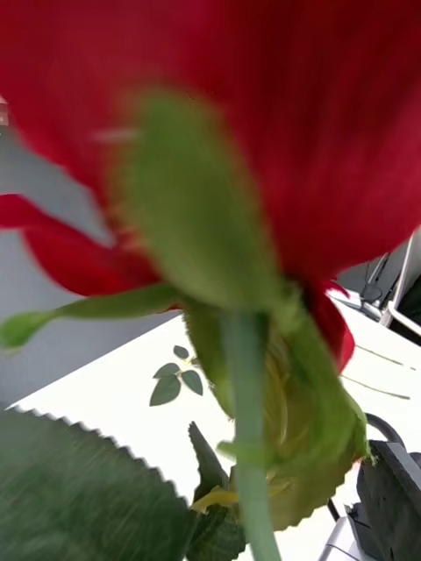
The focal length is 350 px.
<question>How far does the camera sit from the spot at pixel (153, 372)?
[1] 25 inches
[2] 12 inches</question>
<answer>1</answer>
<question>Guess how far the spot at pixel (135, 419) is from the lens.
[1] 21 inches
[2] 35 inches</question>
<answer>1</answer>
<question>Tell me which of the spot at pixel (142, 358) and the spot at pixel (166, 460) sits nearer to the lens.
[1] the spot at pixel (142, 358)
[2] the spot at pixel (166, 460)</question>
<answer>2</answer>
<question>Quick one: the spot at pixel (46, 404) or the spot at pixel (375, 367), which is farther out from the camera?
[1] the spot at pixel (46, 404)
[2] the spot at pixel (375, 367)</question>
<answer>2</answer>
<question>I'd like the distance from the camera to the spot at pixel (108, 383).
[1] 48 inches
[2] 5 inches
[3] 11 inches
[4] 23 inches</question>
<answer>4</answer>
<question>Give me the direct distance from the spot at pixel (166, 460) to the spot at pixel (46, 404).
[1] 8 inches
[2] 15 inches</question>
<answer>1</answer>
